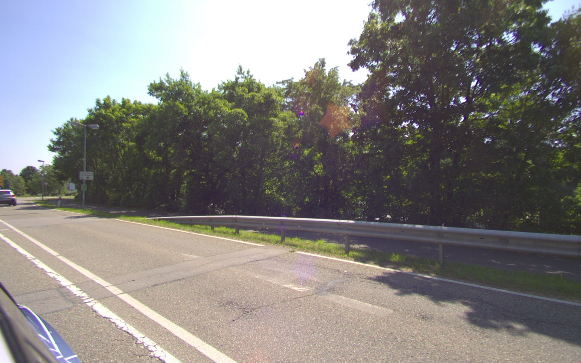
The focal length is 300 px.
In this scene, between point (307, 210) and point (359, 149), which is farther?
point (359, 149)

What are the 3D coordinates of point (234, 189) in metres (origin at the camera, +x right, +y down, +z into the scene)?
(-3.15, 0.54, 18.28)

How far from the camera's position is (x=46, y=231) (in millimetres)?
9931

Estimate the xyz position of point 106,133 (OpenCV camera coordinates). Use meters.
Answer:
(-16.82, -4.30, 28.22)

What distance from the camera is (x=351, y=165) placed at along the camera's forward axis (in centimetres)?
1301

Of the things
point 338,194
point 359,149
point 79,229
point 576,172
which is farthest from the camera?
point 359,149

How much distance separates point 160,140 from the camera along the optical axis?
20.1m

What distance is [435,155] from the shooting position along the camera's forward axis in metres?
11.2

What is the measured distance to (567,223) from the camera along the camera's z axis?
859 centimetres

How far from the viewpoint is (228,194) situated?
2030 cm

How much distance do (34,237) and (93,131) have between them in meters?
22.5

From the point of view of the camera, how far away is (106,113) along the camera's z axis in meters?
28.9

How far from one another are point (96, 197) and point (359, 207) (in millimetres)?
36745

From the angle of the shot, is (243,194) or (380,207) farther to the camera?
(243,194)

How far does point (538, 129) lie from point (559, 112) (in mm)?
713

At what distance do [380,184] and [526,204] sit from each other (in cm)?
469

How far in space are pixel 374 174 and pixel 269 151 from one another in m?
6.02

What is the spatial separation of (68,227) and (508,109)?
58.8ft

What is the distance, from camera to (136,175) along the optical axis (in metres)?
31.2

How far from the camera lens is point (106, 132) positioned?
3014 centimetres

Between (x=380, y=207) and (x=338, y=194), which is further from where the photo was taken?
(x=338, y=194)

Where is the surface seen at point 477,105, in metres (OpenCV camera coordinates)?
(5.76, -2.19, 9.06)

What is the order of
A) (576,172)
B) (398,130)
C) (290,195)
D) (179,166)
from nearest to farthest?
(576,172), (398,130), (290,195), (179,166)
